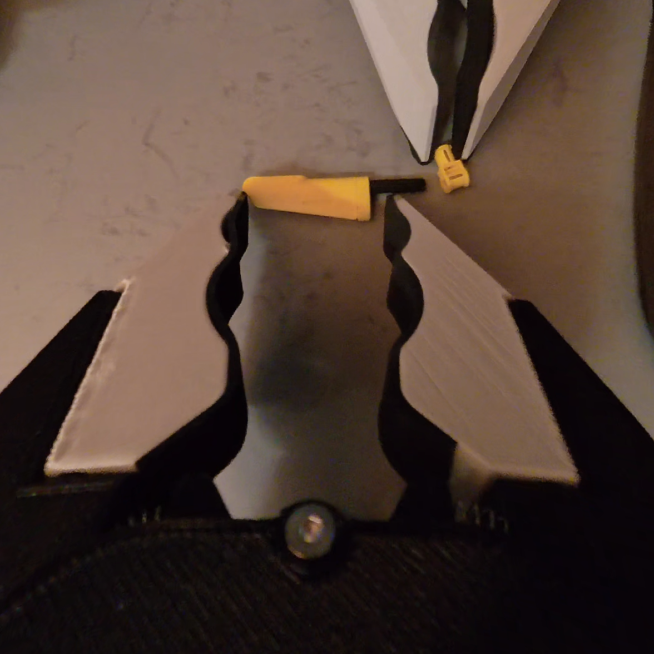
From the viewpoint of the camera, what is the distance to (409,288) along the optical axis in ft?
0.331

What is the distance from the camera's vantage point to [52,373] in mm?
77

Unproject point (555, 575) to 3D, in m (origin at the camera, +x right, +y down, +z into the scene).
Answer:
(0.025, 0.026, 0.055)

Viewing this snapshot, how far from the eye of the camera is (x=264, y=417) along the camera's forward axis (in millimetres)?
148

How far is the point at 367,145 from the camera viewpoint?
0.153 metres

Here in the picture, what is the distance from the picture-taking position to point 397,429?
7.7 cm

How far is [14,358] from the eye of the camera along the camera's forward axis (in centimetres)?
15.0

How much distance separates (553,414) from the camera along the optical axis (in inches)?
2.93

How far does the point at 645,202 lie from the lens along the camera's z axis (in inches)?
5.58

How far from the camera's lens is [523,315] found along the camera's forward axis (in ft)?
0.298

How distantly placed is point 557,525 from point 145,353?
0.220 ft

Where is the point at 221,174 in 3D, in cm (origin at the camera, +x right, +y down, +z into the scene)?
(-3.8, -5.6, 15.3)

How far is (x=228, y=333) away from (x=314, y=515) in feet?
0.125

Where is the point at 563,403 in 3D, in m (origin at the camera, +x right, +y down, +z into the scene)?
(0.038, 0.011, 0.076)
